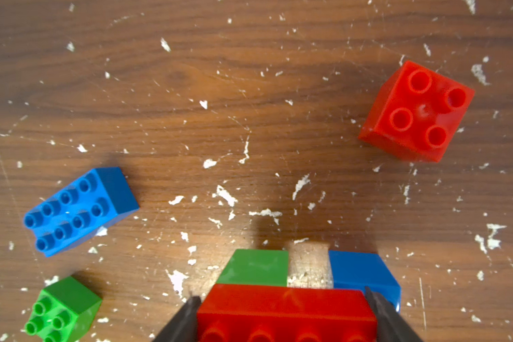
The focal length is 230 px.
[INFO] in-plane offset from the gripper axis to the small blue brick @ column 97, row 200: 115 mm left / 12 mm up
[INFO] the green square brick @ column 65, row 308 left/right from fingers: 145 mm left
[INFO] fingertips to the green square brick @ column 65, row 308 along approach axis: 39 mm
[INFO] depth to the small blue brick @ column 97, row 200: 145 mm
